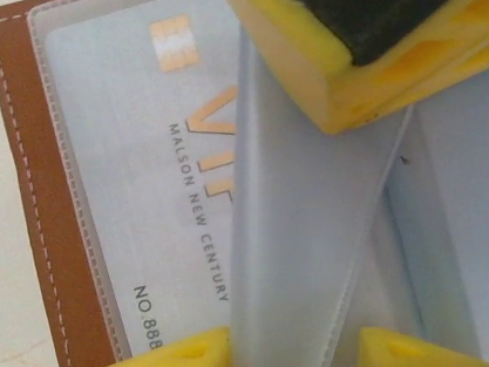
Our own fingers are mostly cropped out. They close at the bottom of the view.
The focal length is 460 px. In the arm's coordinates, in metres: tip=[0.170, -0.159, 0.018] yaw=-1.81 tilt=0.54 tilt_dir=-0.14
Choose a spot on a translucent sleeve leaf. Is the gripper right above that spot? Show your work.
Translucent sleeve leaf: pixel (290, 251)
Going straight down, the gripper lands at: (297, 350)
Offset right in the image ≈ -0.001 m
Offset up in the image ≈ 0.020 m
Image right, in the arm's axes = (cos(yaw), sin(yaw)) = (cos(-1.81), sin(-1.81)) = (-0.237, -0.972)
Image up, in the arm's axes = (-sin(yaw), cos(yaw)) = (0.972, -0.237)
Move = offset right * image right + offset up * image up = -0.001 * (-0.237, -0.972) + 0.020 * (0.972, -0.237) = (0.020, -0.004) m
Target = tip + move = (0.170, -0.159) + (0.020, -0.004) = (0.190, -0.163) m
Length of the move = sqrt(0.020^2 + (-0.004)^2) = 0.02040 m
Lined up (within 0.02 m)? 0.02040 >= 0.02, so no
